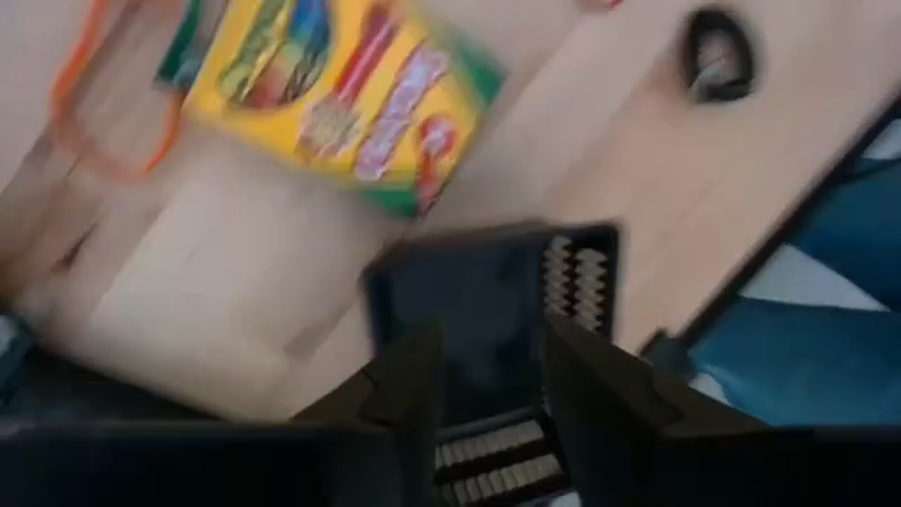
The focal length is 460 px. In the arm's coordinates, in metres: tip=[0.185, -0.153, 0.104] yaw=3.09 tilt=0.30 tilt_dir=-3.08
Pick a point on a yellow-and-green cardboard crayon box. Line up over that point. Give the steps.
Yellow-and-green cardboard crayon box: at (348, 83)
Spot straight below the gripper: (401, 224)
Error right in the image ≈ -0.023 m
Error up in the image ≈ 0.062 m
Image right, in the arm's axes = (cos(yaw), sin(yaw)) = (cos(3.09), sin(3.09)) = (-0.999, 0.052)
Image up, in the arm's axes = (-sin(yaw), cos(yaw)) = (-0.052, -0.999)
Move = error right · image right + error up · image up = -0.023 · (-0.999, 0.052) + 0.062 · (-0.052, -0.999) = (0.020, -0.063) m
Target = tip + move = (0.185, -0.153) + (0.020, -0.063) = (0.205, -0.216) m
Distance to move = √(0.020² + (-0.063)²) = 0.066 m
Already lined up (within 0.02 m)? 0.066 ≥ 0.02, so no
